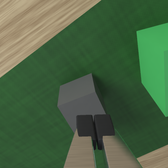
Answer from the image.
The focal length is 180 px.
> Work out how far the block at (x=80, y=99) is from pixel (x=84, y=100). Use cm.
0.4 centimetres.
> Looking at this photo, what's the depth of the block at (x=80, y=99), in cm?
16.3 centimetres.
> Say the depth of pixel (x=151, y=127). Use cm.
23.7 centimetres.
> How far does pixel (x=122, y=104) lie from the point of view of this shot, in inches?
8.5 inches.
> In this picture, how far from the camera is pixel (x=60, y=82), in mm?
197 millimetres.
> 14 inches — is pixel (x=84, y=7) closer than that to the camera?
Yes.
